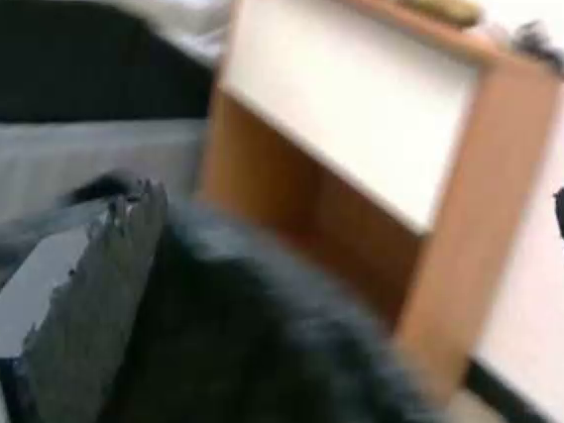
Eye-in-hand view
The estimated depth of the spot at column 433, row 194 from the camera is 20.1 inches.
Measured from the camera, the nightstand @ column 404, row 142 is 20.7 inches away.
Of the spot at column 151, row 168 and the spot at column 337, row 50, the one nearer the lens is the spot at column 337, row 50.
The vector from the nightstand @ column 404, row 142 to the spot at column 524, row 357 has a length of 17.0 inches.
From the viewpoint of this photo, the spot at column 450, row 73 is 18.9 inches away.
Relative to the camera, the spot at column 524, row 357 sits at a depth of 30.3 inches.
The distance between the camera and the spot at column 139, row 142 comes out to 29.6 inches.
